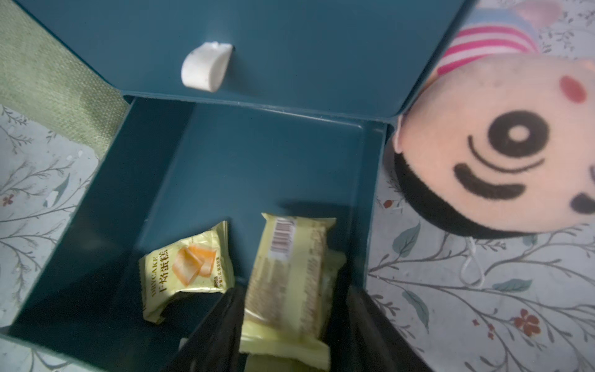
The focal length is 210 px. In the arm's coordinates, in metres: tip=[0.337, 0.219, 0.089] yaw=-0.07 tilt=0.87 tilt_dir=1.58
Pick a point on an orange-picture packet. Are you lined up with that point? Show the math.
Orange-picture packet: pixel (187, 267)
Where the gripper would land, going straight down: (299, 297)
Gap right in the picture ≈ -0.084 m
Gap up in the picture ≈ 0.014 m
Picture right, in the arm's axes = (cos(yaw), sin(yaw)) = (cos(-0.07), sin(-0.07)) = (0.998, -0.070)
Picture up, in the arm's axes = (-sin(yaw), cos(yaw)) = (0.070, 0.998)
Move = gap right × picture right + gap up × picture up = -0.084 × (0.998, -0.070) + 0.014 × (0.070, 0.998) = (-0.083, 0.020) m
Target = tip + move = (0.337, 0.219) + (-0.083, 0.020) = (0.254, 0.239) m
Distance to move = √((-0.083)² + 0.020²) = 0.085 m
Lined up (within 0.02 m)? 0.085 ≥ 0.02, so no
